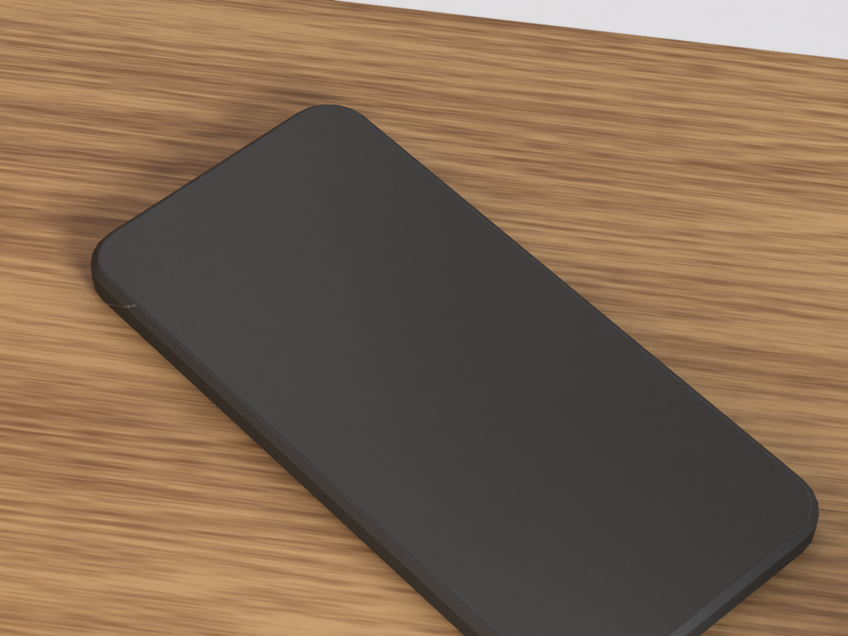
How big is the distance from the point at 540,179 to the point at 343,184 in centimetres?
4.6

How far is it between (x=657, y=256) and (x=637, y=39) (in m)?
0.067

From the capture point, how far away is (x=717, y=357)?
0.629 metres

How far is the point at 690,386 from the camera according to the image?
2.017 feet

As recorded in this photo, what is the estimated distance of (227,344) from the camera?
2.027ft

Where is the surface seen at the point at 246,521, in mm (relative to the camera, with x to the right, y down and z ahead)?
(-37, 42, 599)

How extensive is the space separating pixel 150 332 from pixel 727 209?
134 mm

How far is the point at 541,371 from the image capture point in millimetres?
615

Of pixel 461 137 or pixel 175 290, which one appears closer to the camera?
pixel 175 290

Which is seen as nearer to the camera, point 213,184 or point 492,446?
point 492,446

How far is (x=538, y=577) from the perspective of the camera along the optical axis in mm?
582

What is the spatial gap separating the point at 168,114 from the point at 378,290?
0.077 m

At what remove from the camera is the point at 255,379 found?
61.2 cm

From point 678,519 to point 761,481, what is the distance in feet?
0.066

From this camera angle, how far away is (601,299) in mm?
639

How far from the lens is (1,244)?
645 mm

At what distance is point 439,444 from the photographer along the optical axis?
60.2 cm

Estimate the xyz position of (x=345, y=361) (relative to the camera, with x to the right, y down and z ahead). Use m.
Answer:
(-0.017, 0.009, 0.616)

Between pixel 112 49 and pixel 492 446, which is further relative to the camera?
pixel 112 49

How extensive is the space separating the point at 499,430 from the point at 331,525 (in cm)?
4.0

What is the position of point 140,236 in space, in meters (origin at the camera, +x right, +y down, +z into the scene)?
(-0.062, -0.018, 0.636)
